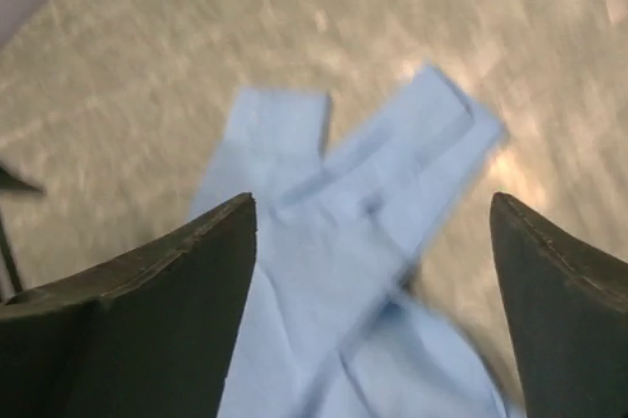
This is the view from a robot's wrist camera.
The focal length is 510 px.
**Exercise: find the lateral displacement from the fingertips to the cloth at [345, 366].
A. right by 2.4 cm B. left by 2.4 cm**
B

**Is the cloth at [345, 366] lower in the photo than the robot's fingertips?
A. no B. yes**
B

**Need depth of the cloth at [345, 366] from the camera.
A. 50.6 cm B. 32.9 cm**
B

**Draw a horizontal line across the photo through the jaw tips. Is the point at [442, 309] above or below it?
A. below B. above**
A

